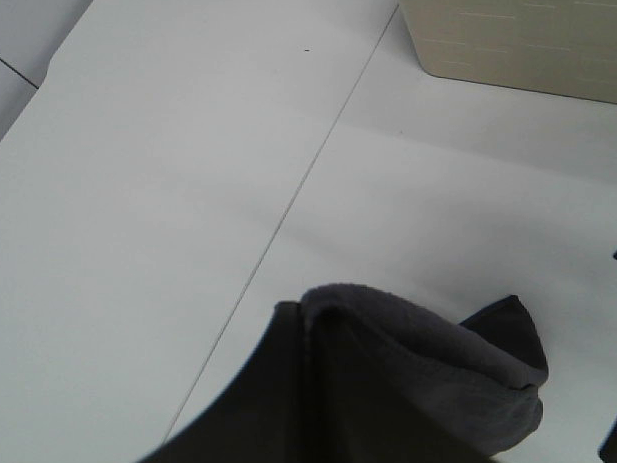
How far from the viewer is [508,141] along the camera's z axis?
0.52m

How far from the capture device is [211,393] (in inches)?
21.11

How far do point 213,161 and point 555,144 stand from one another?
0.41m

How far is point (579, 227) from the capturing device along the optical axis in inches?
18.47

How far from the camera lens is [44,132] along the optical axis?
0.81 metres

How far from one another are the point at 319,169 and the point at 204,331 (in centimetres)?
23.1

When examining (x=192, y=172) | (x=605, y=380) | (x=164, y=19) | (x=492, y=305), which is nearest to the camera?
(x=605, y=380)

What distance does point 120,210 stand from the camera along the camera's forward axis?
2.235ft

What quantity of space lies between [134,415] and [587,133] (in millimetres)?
563

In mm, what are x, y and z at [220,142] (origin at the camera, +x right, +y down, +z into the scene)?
(-120, -121, 665)

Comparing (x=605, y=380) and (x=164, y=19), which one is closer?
(x=605, y=380)

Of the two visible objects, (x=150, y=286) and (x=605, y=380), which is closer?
(x=605, y=380)

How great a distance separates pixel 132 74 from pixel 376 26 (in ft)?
1.31

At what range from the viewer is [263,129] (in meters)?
0.65

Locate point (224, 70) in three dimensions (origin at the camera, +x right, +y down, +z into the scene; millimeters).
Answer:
(-123, -237, 715)

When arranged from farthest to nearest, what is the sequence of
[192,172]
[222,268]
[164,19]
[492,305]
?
[164,19]
[192,172]
[222,268]
[492,305]

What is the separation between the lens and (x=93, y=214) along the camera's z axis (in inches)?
27.38

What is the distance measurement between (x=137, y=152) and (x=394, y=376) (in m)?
0.65

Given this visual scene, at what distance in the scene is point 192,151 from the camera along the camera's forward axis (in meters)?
0.68

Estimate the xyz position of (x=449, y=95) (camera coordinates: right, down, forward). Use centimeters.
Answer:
(16.3, -15.8, 56.9)

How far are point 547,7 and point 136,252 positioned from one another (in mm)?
529

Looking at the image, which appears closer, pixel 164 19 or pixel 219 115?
pixel 219 115

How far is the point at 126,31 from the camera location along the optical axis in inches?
32.79
